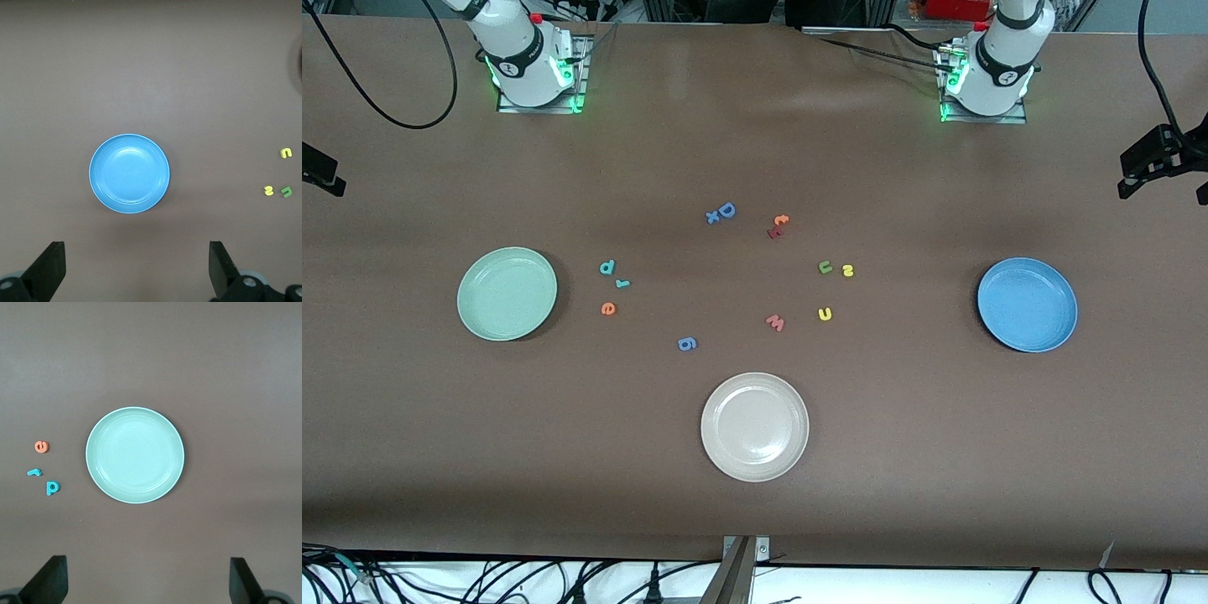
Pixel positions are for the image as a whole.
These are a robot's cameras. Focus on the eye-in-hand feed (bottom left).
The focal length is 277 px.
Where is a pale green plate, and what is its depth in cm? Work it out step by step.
Pixel: (136, 455)
Edge pixels: (86, 455), (184, 455)
Size in the image = 184 - 86 = 98 px
Actual size ≈ 20.0 cm
Distance = focal length · actual size / size in the image = 277 · 20.0 / 98 = 56.5 cm
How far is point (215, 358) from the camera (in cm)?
54.6
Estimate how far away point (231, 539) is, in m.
0.619
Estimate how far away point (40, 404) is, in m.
0.566
